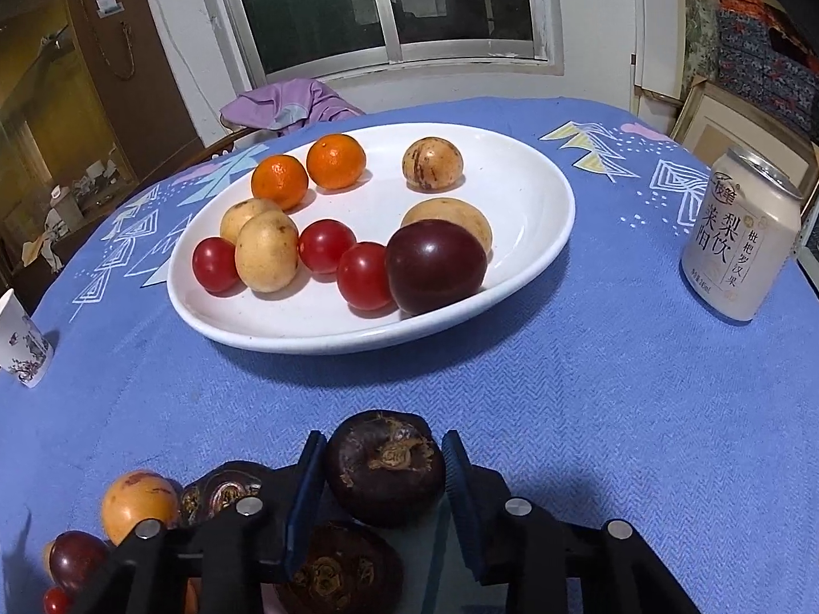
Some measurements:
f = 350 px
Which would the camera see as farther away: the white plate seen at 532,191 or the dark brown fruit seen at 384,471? The white plate.
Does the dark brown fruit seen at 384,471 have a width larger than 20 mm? Yes.
